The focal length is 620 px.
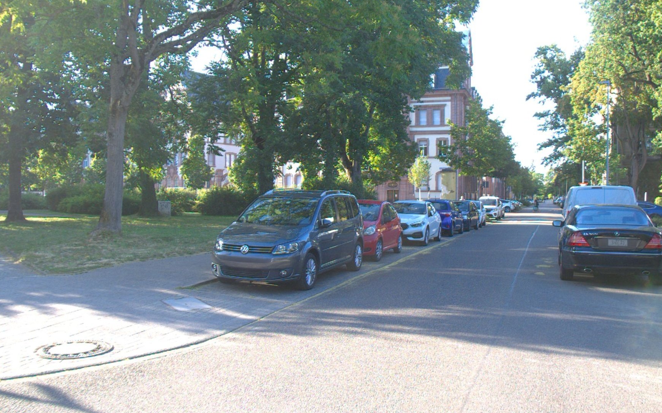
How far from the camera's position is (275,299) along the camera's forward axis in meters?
9.82

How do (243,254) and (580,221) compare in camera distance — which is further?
(580,221)

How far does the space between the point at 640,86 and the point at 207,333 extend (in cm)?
6884

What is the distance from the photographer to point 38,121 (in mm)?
25119

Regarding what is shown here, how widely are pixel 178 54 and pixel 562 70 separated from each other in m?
69.7

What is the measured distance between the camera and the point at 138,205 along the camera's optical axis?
138ft

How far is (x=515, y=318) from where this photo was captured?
790 cm

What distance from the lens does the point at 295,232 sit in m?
10.5

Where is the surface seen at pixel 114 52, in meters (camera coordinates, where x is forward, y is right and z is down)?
(16.42, -5.75, -3.91)

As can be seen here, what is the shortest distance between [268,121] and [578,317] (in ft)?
91.0

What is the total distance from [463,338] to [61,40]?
13312 mm

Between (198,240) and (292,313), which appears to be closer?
(292,313)

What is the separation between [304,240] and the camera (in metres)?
10.5

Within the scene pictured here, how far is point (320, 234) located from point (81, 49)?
12.7 meters

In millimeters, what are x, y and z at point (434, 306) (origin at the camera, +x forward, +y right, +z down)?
(8888, 1492, 1380)

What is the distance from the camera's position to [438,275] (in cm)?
1259

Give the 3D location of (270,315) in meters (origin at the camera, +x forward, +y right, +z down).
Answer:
(8.58, -0.83, 1.45)

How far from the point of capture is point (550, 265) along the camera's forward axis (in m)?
14.4

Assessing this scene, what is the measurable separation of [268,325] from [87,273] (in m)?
5.20

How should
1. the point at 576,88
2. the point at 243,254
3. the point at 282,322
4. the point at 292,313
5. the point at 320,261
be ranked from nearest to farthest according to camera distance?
the point at 282,322
the point at 292,313
the point at 243,254
the point at 320,261
the point at 576,88

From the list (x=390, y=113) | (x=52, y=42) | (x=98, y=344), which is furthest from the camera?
(x=390, y=113)

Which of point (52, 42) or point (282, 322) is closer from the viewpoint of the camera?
point (282, 322)

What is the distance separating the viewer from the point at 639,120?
71.8m
